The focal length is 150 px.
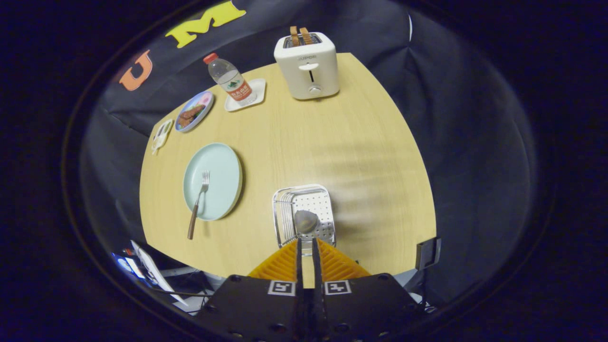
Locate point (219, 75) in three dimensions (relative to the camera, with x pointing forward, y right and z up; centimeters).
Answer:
(22.9, -20.5, 26.0)

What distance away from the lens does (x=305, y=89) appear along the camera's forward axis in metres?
0.296

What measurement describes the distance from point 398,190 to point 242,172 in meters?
0.333

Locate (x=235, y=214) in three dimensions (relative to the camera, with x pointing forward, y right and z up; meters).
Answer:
(0.302, -0.162, -0.104)

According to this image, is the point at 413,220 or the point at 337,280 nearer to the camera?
the point at 337,280

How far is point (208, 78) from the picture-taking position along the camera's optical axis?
0.460 m

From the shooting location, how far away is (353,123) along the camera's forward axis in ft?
1.016

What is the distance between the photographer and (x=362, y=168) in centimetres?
28.2

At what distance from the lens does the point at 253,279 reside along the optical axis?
0.062 metres

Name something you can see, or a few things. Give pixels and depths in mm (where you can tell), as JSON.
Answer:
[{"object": "counter", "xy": [294, 152], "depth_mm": 317}, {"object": "pale plate", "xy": [223, 164], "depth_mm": 330}, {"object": "wire cutlery holder", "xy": [304, 211]}]

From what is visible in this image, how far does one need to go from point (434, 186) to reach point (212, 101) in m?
1.043

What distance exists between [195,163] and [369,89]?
52.7 centimetres

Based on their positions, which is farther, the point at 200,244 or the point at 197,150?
the point at 197,150

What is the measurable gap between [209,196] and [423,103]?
2.935 feet

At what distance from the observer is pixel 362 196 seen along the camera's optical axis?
10.56 inches

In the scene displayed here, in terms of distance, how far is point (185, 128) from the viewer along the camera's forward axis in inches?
14.74

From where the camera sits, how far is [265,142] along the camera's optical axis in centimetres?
33.6

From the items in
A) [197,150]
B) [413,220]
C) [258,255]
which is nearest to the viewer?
[413,220]
